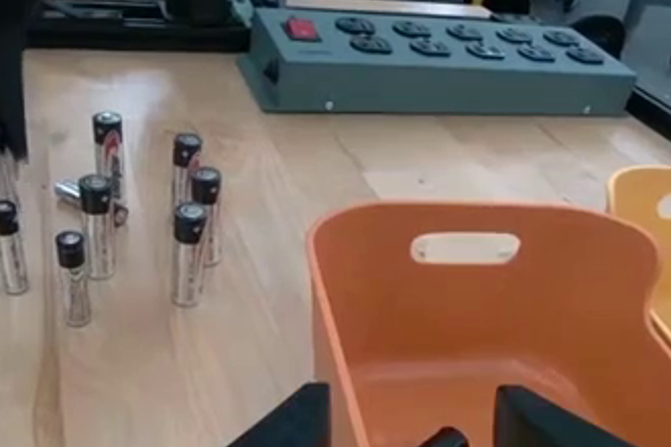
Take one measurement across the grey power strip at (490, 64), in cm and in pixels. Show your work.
Actual size ~ 32.9 cm
Opposite edges: (241, 59), (627, 67)
Apparent size = sqrt((627 - 241)**2 + (67 - 59)**2) = 386 px
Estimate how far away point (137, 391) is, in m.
0.259
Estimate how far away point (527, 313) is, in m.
0.284
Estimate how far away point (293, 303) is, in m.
0.316
